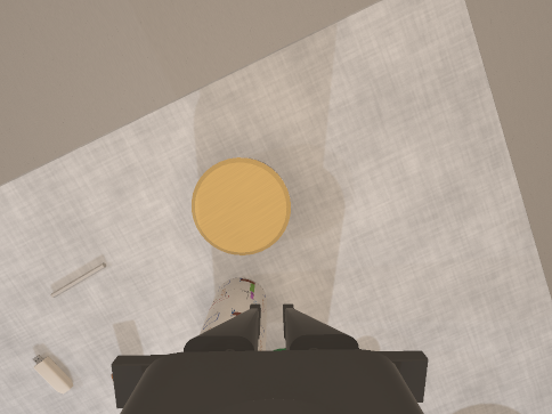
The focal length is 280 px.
Q: Is the plug at [53, 374] more in the foreground than the can at [241, 205]?
A: no
Q: Tell me how far into the scene point [121, 163] sits, measured from the camera.
A: 0.259 m
Q: What's the camera depth reading for point [80, 196]?
A: 0.263 m
Q: Does point [39, 121] appear deeper in the image than point [376, 285]?
A: yes
Q: The can at [241, 205] to point [80, 196], how far?
A: 0.159 m
